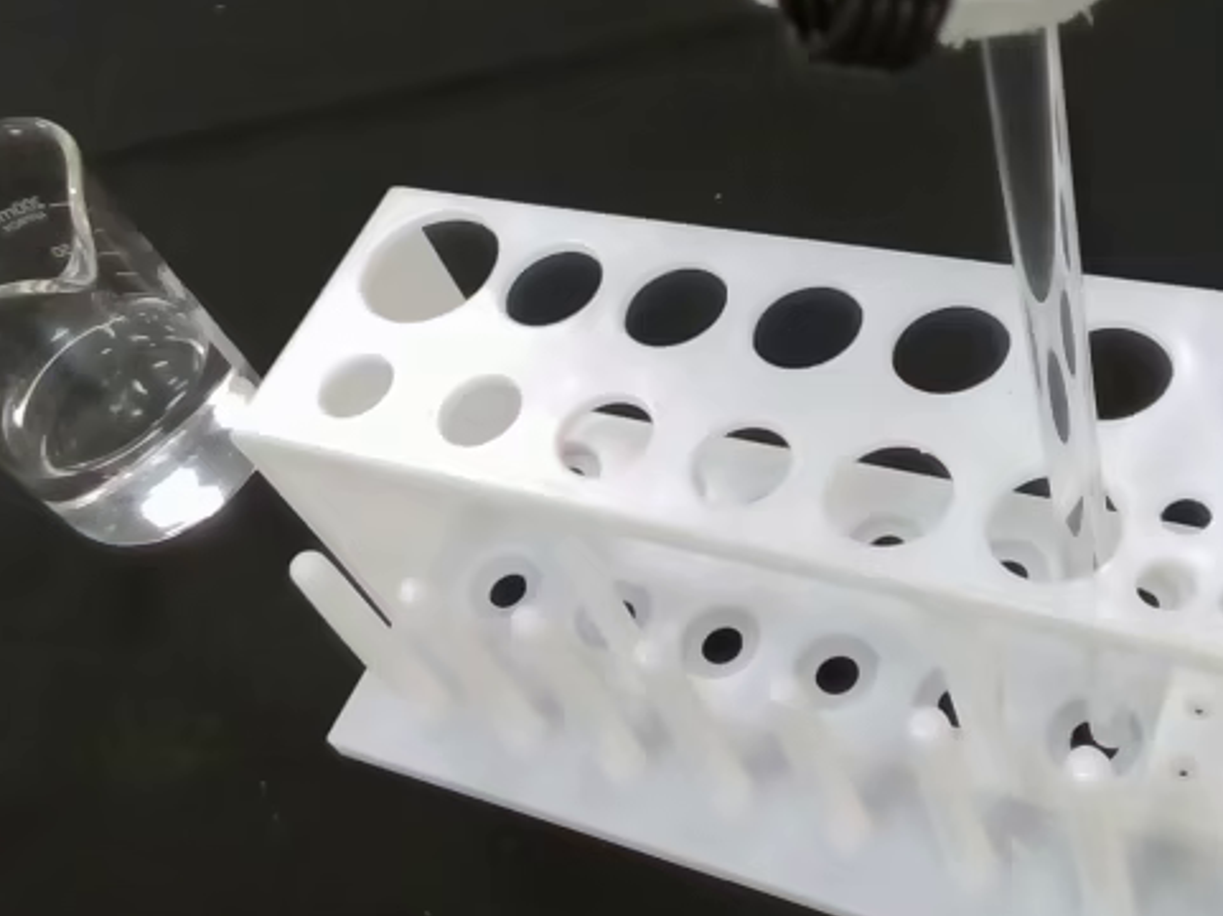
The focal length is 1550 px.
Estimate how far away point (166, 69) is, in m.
0.56
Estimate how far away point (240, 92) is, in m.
0.54
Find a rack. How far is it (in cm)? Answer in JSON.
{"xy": [881, 571], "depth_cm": 25.6}
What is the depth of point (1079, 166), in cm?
42.2
